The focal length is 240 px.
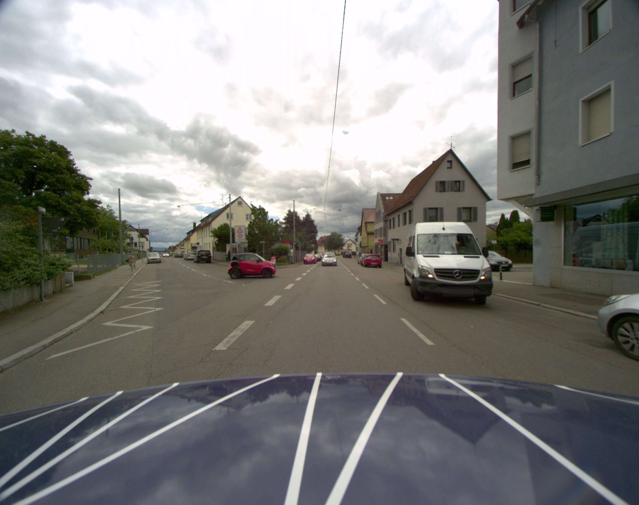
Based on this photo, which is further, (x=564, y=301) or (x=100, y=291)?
(x=100, y=291)

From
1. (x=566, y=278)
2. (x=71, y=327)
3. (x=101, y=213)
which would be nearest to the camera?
(x=71, y=327)

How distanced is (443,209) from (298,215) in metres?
45.1

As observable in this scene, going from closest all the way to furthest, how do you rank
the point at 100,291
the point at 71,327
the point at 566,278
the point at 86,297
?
the point at 71,327 < the point at 566,278 < the point at 86,297 < the point at 100,291

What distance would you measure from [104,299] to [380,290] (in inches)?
424

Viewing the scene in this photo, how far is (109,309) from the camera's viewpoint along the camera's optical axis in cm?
770

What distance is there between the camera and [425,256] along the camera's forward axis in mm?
8376

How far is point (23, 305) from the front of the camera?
7.32 metres

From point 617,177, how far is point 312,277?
1311 centimetres

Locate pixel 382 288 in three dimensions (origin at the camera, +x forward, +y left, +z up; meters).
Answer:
(10.59, -2.81, -1.60)

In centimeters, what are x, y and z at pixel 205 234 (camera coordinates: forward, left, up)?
(5194, 2481, 392)

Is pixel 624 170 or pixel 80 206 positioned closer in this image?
pixel 624 170

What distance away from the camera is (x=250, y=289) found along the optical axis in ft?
34.8

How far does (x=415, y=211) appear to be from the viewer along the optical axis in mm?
23965

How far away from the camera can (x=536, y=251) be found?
32.0 ft

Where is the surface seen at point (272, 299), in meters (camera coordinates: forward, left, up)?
(8.47, 1.68, -1.66)

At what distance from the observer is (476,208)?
23693 millimetres

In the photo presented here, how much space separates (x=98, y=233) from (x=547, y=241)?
97489 millimetres

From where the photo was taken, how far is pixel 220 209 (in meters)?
49.0

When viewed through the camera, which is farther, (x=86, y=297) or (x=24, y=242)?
(x=86, y=297)

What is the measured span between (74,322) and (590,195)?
14.3 metres

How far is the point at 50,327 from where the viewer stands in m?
5.66

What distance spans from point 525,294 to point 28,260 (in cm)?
1545
